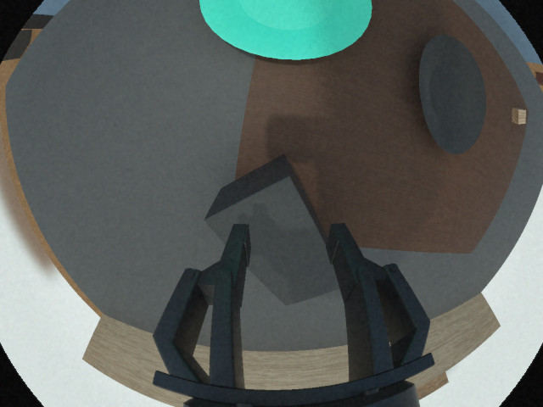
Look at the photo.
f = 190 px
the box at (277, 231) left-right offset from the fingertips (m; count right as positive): -0.005
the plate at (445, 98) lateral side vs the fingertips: right
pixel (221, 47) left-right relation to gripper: left
